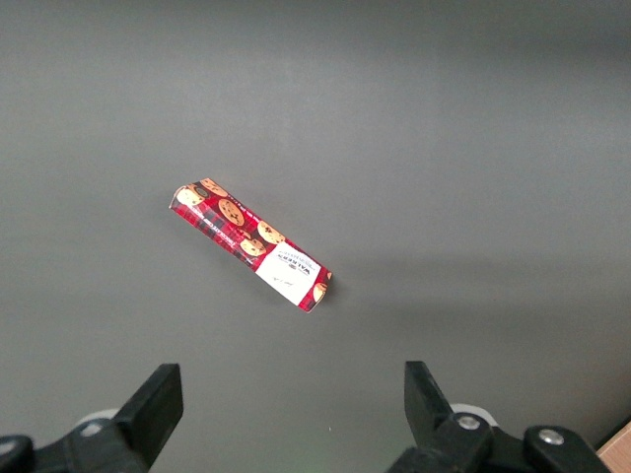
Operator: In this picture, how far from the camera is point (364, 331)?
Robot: 23.6 in.
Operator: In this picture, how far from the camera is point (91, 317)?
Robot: 23.3 in.
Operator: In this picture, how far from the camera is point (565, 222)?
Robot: 22.1 in.
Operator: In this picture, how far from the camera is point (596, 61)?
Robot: 20.2 in.
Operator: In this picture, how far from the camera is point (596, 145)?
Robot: 21.2 in.
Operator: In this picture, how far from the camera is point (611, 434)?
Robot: 26.1 in.
